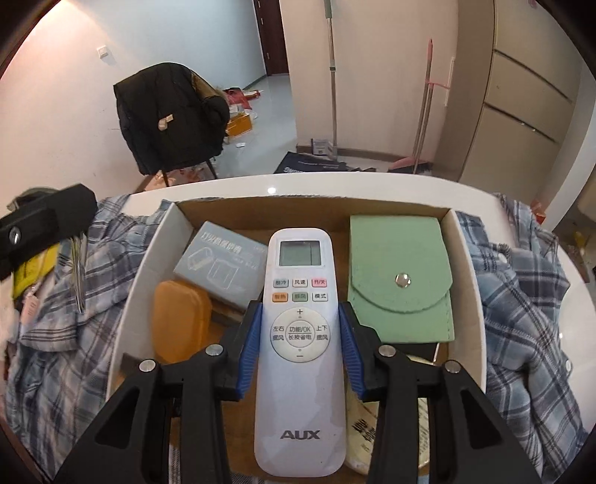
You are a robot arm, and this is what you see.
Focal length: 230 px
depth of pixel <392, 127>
~46.1 inches
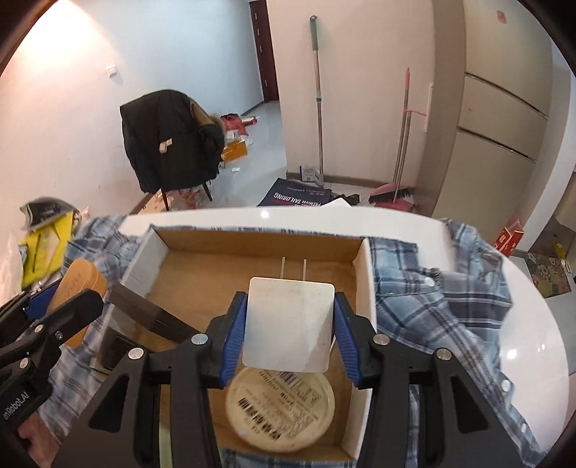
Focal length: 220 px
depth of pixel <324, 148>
~53.7 inches
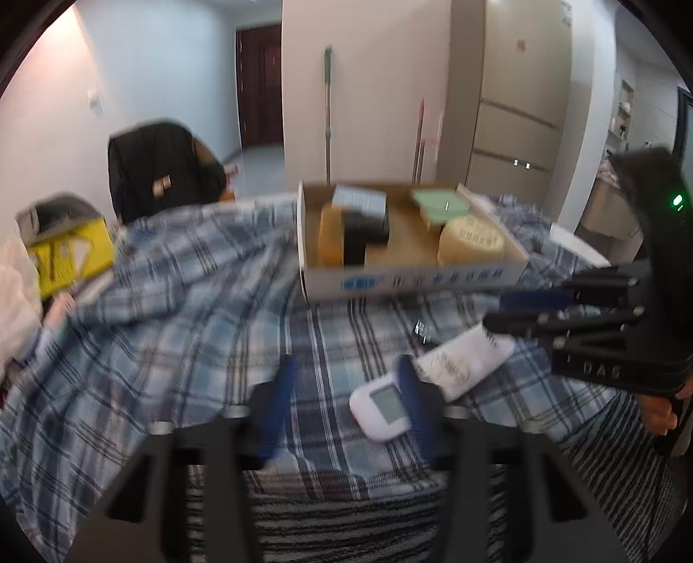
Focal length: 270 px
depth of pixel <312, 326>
~8.6 inches
